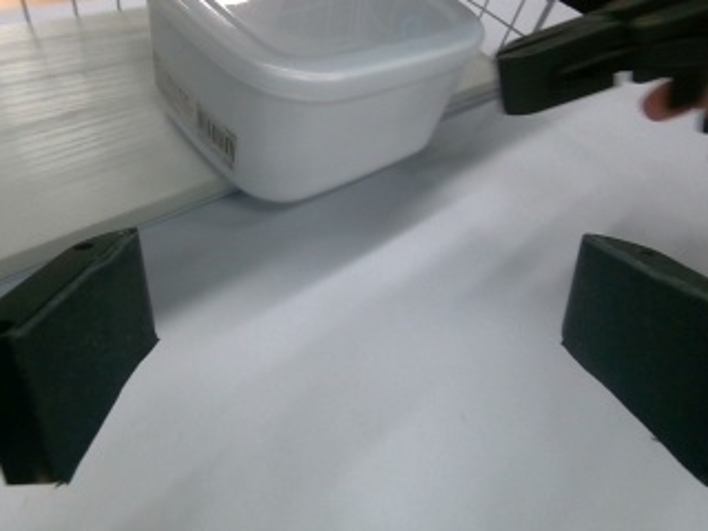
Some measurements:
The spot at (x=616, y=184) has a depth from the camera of 31.1 centimeters.
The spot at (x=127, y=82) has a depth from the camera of 23.0 centimeters.
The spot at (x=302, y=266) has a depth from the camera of 20.6 centimeters.
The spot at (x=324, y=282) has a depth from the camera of 20.4 centimeters.
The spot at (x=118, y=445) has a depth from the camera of 14.2 centimeters.
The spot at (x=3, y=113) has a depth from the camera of 19.6 centimeters.
